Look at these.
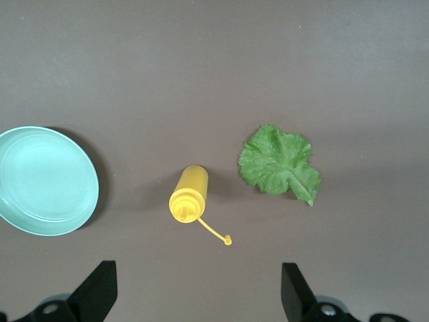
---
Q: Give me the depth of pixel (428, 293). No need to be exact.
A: Pixel (428, 293) sits 56 centimetres from the camera.
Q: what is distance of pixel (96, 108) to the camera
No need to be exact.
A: Relative to the camera, pixel (96, 108) sits at a depth of 48 centimetres.
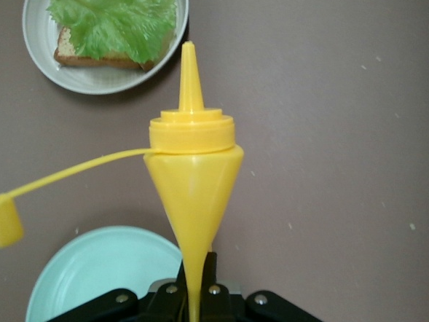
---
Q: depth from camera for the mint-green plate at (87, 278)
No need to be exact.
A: The range from the camera to the mint-green plate at (87, 278) is 30 centimetres.
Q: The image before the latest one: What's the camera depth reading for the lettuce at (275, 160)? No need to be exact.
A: The z-distance from the camera to the lettuce at (275, 160) is 49 centimetres.
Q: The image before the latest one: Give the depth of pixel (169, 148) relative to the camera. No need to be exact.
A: From the lens, pixel (169, 148) is about 49 centimetres away.
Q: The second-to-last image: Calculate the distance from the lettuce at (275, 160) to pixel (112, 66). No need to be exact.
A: The lettuce at (275, 160) and pixel (112, 66) are 31 centimetres apart.
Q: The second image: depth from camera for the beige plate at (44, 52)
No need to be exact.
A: The beige plate at (44, 52) is at a depth of 34 centimetres.
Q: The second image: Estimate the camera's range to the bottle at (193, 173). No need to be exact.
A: The bottle at (193, 173) sits 12 centimetres from the camera.
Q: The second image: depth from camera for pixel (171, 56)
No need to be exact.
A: The range from the camera to pixel (171, 56) is 34 centimetres.
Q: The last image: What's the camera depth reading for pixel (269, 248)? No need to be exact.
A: From where the picture was taken, pixel (269, 248) is about 30 centimetres away.
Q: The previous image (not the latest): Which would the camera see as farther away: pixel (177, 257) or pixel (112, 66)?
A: Of pixel (177, 257) and pixel (112, 66), the one sitting further away is pixel (177, 257).
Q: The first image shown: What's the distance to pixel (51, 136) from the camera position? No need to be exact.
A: Pixel (51, 136) has a depth from the camera of 48 centimetres.
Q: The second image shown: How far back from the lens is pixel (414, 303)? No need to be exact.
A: Along the camera's viewing axis, pixel (414, 303) is 28 centimetres out.
